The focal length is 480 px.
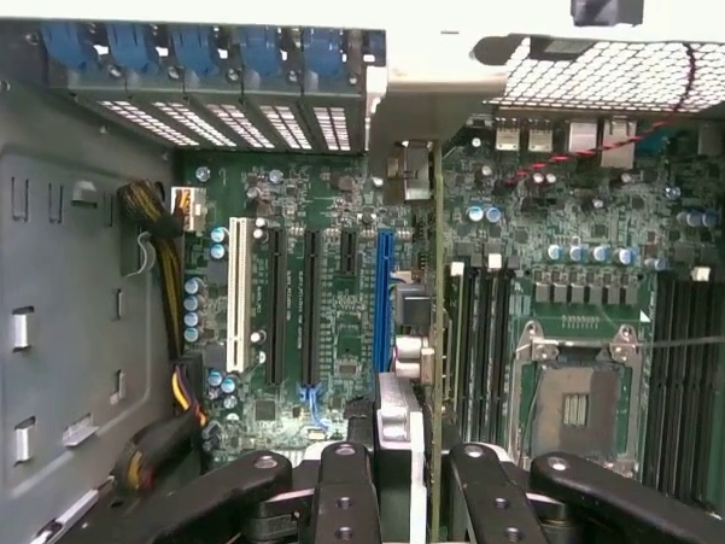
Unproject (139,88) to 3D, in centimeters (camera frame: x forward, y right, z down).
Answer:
(16.3, -7.7, -6.3)

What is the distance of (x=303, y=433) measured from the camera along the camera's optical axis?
0.917 ft

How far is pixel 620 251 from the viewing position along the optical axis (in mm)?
266

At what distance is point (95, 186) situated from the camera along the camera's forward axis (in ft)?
0.647

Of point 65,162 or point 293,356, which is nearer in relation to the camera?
point 65,162

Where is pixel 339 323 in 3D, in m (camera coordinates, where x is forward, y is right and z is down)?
(0.277, -0.013, 0.030)

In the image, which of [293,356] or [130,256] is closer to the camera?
[130,256]

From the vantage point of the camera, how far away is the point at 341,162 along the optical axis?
27.2 centimetres

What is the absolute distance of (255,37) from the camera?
14.8cm

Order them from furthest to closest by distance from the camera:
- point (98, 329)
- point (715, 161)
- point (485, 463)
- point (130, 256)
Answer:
point (715, 161), point (130, 256), point (98, 329), point (485, 463)

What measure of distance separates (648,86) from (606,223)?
93 millimetres

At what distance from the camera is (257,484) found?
93mm

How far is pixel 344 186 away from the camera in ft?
0.887

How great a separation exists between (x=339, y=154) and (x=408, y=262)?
0.073 metres

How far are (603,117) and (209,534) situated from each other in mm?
249

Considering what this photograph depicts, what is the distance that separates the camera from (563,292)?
267mm

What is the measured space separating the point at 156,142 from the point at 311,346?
0.138 metres

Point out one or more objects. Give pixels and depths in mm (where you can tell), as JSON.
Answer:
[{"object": "gpu", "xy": [436, 327]}, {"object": "green motherboard", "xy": [333, 338], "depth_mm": 277}]
